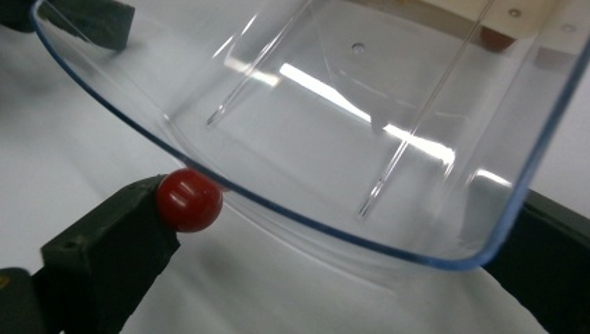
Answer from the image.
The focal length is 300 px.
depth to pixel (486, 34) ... 147 millimetres.
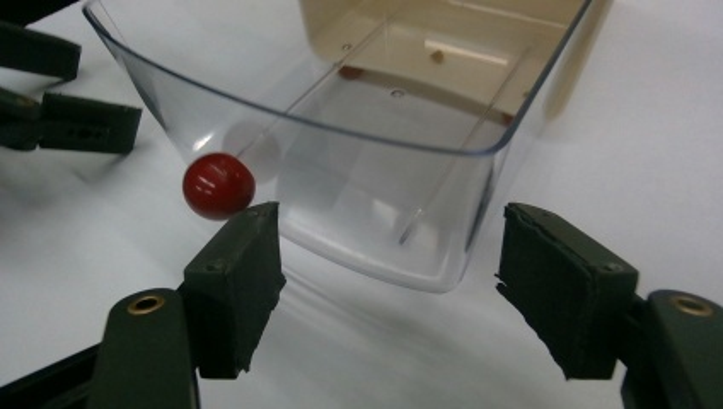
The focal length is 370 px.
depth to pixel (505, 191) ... 150 millimetres.
